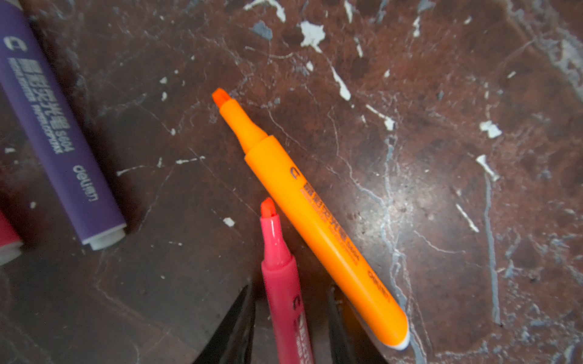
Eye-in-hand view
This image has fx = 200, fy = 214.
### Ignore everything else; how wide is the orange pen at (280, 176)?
15 millimetres

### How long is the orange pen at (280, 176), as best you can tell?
123 millimetres

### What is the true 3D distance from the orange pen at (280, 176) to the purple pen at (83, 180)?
83 millimetres

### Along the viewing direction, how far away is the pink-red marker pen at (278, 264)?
84 millimetres

